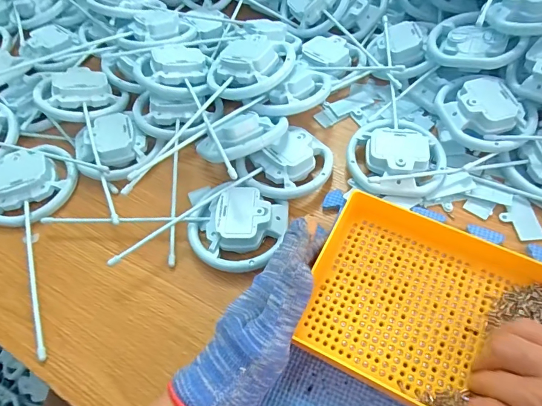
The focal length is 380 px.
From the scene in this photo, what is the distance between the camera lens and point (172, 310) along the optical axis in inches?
14.29

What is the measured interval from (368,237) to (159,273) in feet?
0.68

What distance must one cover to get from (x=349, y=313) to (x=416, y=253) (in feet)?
0.28

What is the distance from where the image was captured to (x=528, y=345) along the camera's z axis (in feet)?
0.75

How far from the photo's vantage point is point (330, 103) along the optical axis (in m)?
0.49

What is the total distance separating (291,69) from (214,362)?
1.057 ft

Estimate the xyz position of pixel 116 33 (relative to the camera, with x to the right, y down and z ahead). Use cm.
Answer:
(-21.7, -24.0, 55.3)

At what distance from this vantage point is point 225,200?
1.274ft

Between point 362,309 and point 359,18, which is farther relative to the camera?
point 359,18

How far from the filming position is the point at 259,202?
0.38 metres

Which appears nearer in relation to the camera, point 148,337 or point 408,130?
point 148,337

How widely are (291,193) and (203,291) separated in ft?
0.43

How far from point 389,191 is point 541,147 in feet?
0.56

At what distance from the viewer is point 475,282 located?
32.5 cm

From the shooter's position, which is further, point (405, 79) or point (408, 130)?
point (405, 79)

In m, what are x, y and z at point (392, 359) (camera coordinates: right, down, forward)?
(0.098, 0.125, 0.299)

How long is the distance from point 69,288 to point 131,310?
73mm

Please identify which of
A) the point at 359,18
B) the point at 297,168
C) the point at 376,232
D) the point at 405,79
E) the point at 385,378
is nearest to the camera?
the point at 385,378

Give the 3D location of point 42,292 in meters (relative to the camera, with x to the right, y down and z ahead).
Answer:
(-0.221, 0.087, 0.385)

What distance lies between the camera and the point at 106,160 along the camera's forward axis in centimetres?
44.9

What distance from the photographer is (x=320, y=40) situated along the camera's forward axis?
20.35 inches

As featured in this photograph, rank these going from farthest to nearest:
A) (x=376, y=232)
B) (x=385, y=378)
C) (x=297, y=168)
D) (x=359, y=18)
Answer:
(x=359, y=18)
(x=297, y=168)
(x=376, y=232)
(x=385, y=378)

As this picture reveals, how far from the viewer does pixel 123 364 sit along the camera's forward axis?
34.4 centimetres
